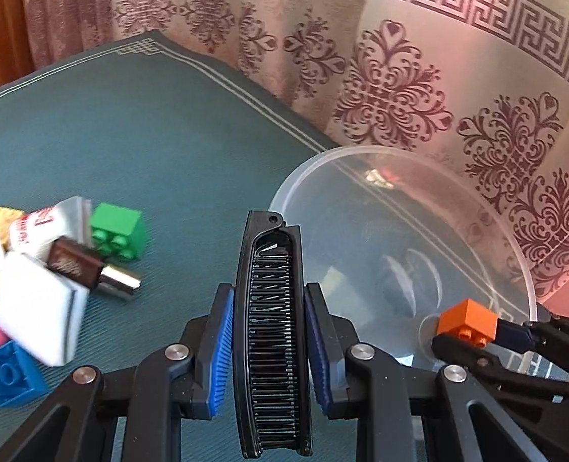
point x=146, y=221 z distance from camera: 21.1 cm
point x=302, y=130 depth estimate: 31.9 cm
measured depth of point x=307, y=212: 21.7 cm
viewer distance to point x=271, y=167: 26.8 cm
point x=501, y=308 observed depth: 21.6 cm
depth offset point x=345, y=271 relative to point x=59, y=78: -12.6 cm
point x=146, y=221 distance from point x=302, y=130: 19.1 cm
